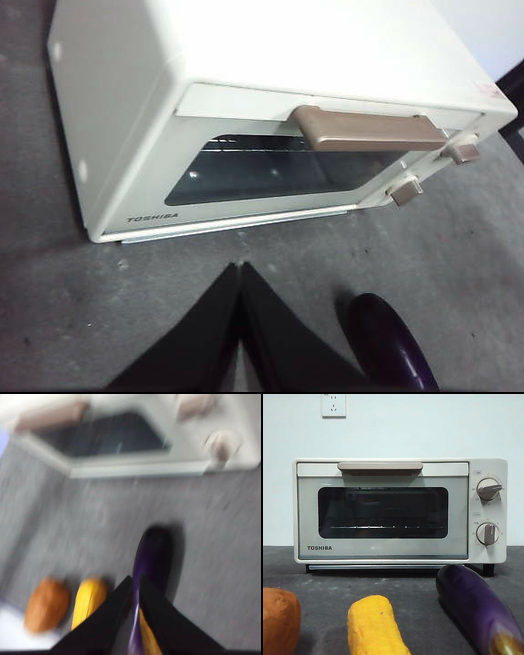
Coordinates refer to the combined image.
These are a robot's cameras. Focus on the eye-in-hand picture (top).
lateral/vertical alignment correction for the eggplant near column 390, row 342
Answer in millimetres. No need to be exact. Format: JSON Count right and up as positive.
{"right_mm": 130, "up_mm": -194}
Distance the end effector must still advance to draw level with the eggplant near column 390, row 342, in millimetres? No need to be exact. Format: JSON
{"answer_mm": 184}
